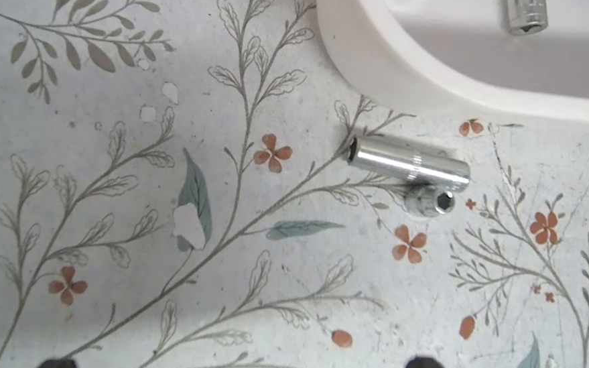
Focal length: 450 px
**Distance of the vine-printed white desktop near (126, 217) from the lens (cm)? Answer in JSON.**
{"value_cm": 16.3}

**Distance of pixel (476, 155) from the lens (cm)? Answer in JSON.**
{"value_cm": 18.7}

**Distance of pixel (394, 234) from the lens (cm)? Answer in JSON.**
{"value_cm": 18.0}

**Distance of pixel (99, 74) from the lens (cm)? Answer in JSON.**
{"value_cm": 16.2}

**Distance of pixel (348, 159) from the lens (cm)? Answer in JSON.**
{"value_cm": 17.8}

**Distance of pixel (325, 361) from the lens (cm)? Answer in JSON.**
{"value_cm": 17.4}

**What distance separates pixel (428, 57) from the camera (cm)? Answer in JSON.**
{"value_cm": 11.7}

